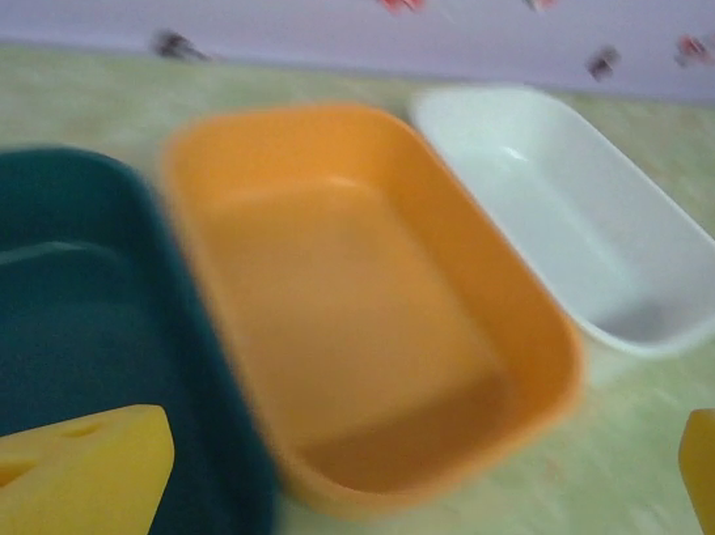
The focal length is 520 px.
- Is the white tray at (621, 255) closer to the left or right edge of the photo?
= right
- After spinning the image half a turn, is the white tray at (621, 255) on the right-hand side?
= no
